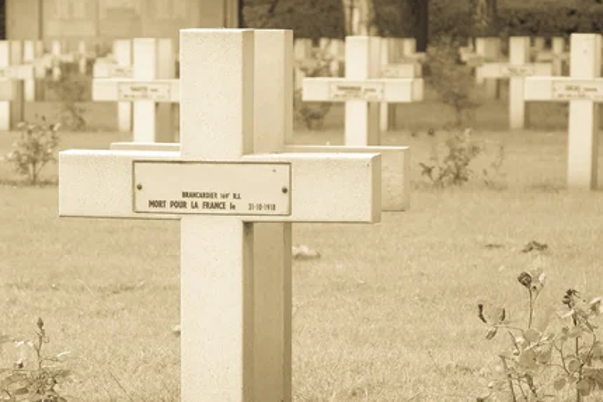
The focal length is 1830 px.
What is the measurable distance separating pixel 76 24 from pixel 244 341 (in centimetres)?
3710

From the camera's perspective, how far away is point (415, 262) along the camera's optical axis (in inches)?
344

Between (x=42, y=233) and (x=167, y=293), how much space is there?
235 centimetres

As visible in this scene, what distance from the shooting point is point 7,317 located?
702 centimetres

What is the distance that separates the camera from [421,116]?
22053 millimetres

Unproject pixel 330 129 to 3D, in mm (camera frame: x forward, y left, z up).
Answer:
(19748, -311, 774)

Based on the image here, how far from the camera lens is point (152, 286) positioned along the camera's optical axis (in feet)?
26.3

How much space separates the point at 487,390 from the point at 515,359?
2.53 ft

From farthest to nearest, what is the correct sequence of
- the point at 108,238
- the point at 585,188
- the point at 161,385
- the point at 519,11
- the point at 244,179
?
1. the point at 519,11
2. the point at 585,188
3. the point at 108,238
4. the point at 161,385
5. the point at 244,179

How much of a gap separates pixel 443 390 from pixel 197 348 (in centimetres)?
135

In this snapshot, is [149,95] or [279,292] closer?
[279,292]

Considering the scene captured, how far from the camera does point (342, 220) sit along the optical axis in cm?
435

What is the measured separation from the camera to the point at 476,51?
1032 inches

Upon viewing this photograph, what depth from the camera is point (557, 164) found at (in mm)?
15001

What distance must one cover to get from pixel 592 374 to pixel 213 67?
1178 mm

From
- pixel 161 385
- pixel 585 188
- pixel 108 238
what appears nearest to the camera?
pixel 161 385

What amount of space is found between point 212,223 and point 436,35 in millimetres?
34944

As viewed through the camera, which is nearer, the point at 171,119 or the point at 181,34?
the point at 181,34

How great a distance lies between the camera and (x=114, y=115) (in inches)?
884

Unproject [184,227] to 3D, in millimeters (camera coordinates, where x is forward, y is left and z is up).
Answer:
(4448, 285, -65)

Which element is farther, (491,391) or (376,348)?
(376,348)

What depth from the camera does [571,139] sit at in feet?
41.3

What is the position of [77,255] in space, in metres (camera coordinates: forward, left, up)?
(9.03, 1.11, -0.27)
